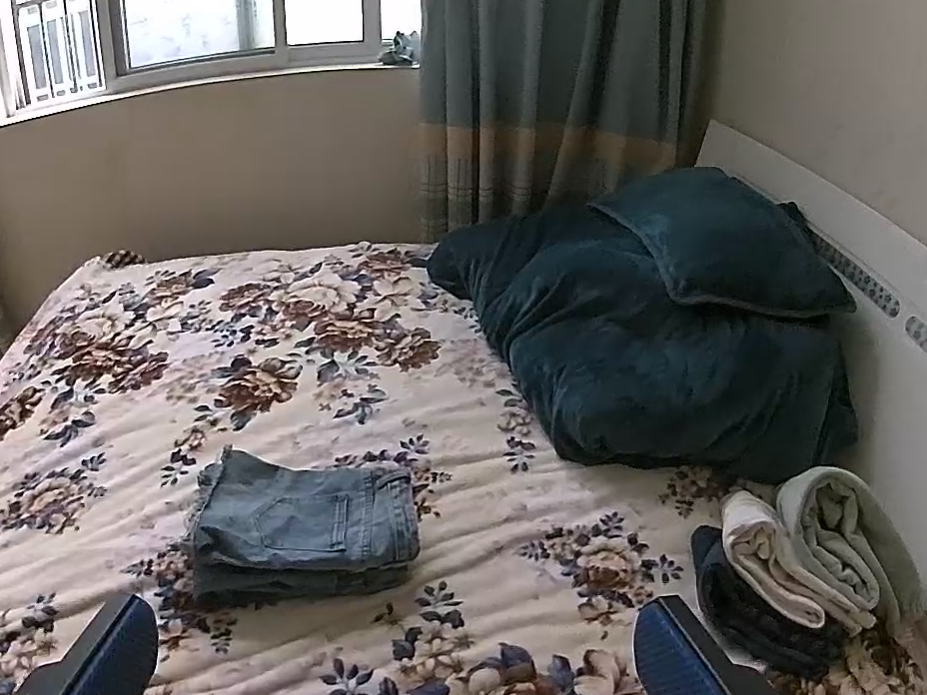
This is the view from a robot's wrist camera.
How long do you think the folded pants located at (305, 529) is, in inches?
12.2 inches

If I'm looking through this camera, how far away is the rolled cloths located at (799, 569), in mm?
721 millimetres

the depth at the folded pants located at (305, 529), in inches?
33.1 inches

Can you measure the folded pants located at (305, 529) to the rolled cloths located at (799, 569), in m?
0.718 metres

